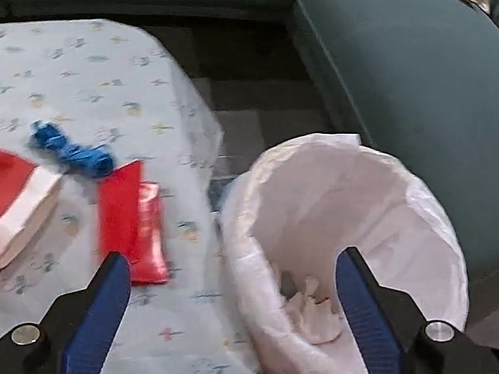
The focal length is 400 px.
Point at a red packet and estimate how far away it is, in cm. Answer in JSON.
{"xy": [131, 204], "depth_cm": 28.3}
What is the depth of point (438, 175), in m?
0.58
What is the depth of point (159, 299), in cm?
28.5
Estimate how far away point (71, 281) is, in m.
0.27
